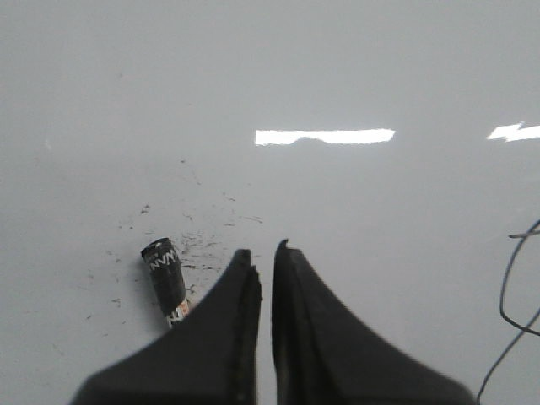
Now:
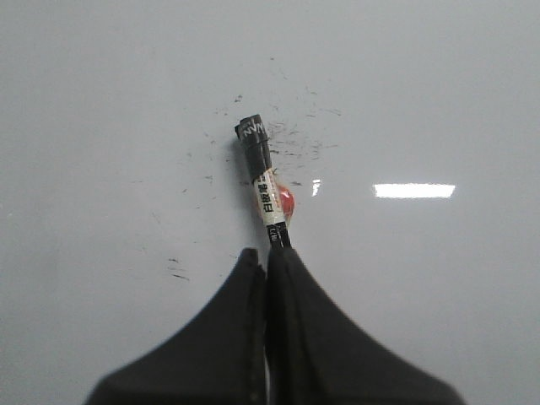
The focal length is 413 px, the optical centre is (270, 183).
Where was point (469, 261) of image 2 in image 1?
hidden
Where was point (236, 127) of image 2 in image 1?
[143, 253]
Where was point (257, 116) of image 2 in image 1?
[167, 240]
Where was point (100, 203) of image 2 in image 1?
out of view
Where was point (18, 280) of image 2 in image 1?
out of view
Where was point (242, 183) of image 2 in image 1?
[154, 304]
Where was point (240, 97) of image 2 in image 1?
[147, 207]
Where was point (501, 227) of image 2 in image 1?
[423, 327]
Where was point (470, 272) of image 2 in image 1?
hidden
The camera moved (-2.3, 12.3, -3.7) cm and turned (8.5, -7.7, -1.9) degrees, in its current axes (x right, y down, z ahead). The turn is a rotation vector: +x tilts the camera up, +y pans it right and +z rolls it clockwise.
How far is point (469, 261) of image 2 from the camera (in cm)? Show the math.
In image 1: hidden, so can't triangulate
Estimated depth ≈ 31.0 cm
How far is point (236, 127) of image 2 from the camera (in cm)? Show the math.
In image 1: (143, 253)
Lens distortion: small
Without the rotation = (143, 253) rotated by (-8.5, 7.7, 1.9) degrees = (195, 311)
Shift in y = 311 − 127 = 184 px
Pixels from centre = 311 − 183 = 128 px
Depth = (focal length × move down − pixels from centre × move ahead) / shift = (413 × 12.3 − 128 × (-3.7)) / 184 = (5079.9 − (-473.6)) / 184 = 5553.5 / 184 = 30.2 cm
